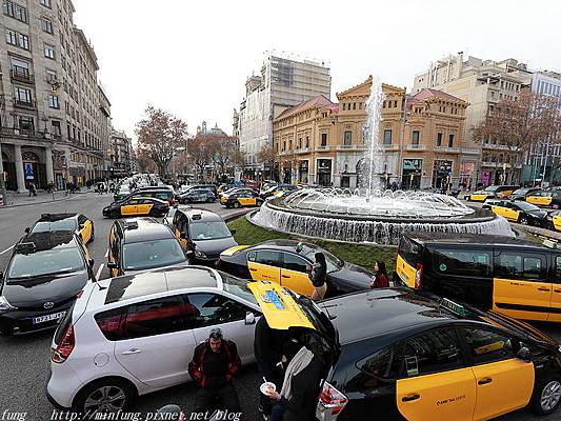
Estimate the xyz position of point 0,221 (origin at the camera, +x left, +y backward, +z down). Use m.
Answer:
(17.47, -19.69, 0.69)

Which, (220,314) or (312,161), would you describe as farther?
(312,161)

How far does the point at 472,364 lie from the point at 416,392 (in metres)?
0.82

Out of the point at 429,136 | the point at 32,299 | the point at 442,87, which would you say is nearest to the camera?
the point at 32,299

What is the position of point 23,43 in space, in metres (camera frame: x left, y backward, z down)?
(32.29, -39.63, -20.99)

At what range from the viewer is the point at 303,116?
6313cm

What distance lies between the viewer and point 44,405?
13.9 ft

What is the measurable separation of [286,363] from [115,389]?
88.4 inches

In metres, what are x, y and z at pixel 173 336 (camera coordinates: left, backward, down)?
(1.44, -4.20, 1.69)

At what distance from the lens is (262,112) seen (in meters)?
79.1

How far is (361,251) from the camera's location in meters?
10.8

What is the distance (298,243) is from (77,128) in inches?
2395

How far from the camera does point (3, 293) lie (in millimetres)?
6075

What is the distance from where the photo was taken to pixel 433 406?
319 centimetres

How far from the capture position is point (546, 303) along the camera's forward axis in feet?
19.7

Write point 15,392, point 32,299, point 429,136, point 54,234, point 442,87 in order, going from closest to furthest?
point 15,392
point 32,299
point 54,234
point 429,136
point 442,87

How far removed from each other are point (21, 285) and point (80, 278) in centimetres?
99

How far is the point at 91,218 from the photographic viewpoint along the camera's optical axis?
2099 cm

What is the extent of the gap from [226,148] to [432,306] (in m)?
73.4

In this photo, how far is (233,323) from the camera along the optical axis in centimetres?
458

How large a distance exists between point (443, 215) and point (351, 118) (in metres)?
45.9

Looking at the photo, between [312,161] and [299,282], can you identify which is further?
[312,161]

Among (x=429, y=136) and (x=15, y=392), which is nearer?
(x=15, y=392)
